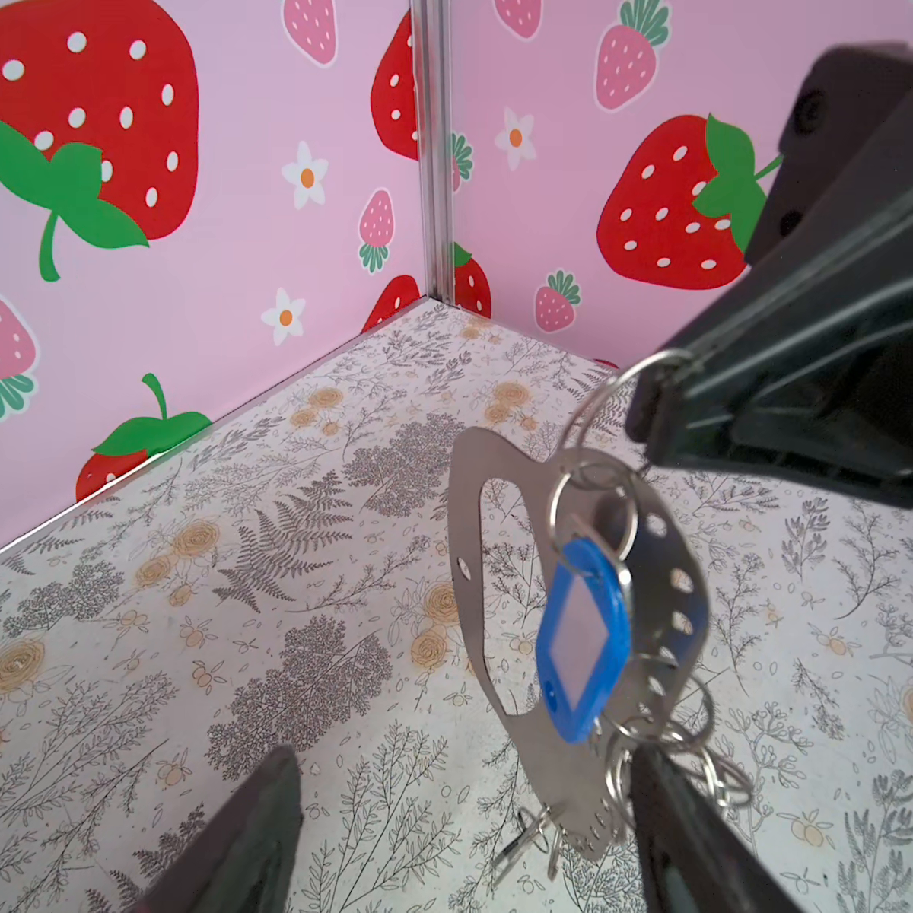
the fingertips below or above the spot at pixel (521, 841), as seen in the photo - Above
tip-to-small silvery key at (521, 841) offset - Right: 34 millimeters / down: 227 millimeters / forward: 118 millimeters
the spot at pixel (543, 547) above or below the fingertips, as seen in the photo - Above
